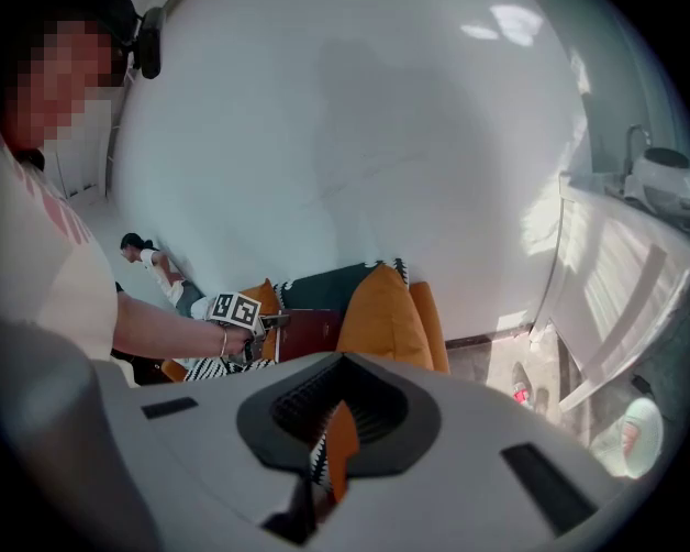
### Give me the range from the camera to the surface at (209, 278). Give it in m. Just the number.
0.97

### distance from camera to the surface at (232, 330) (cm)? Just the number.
32

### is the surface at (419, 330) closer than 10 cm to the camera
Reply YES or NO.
NO

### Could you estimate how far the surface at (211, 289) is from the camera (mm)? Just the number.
1029

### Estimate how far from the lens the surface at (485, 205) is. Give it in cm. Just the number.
42

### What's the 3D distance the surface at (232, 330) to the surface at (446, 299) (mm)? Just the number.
748

